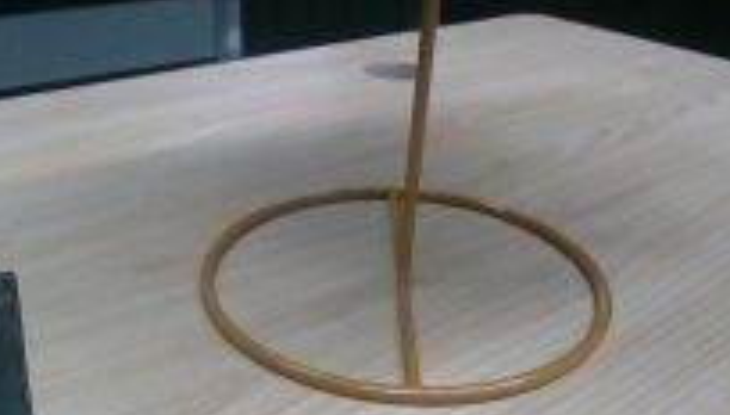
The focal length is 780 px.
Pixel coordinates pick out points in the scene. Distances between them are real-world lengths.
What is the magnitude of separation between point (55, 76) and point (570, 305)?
1.679 meters

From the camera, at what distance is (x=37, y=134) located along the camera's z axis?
1.460 feet

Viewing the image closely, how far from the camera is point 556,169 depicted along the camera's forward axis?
42.6 centimetres

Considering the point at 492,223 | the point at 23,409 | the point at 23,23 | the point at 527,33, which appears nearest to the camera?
the point at 23,409

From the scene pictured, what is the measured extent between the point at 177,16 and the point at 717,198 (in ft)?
5.411

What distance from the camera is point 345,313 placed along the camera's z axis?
28.8 centimetres

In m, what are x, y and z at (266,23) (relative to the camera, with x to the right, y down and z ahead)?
(-0.307, -0.560, 2.438)

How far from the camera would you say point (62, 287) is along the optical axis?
0.970 ft

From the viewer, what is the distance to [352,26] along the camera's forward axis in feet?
8.657

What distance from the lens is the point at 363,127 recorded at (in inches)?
18.72

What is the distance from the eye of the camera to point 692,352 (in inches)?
10.88

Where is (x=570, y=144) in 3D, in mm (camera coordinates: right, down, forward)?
(119, -35, 464)

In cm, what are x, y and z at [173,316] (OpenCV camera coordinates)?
(-7.1, 4.0, 28.1)

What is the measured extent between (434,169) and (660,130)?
16.4 cm

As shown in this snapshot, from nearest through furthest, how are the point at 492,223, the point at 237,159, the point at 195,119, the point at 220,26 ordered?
the point at 492,223 < the point at 237,159 < the point at 195,119 < the point at 220,26

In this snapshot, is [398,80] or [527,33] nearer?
[398,80]

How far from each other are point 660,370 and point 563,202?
0.449 ft

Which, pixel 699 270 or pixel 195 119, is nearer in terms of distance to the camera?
pixel 699 270

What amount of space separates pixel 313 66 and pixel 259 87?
6.2 centimetres

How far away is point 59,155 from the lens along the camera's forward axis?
417mm

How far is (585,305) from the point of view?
300 mm

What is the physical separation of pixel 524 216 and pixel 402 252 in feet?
0.260

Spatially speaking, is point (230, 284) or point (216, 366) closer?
point (216, 366)
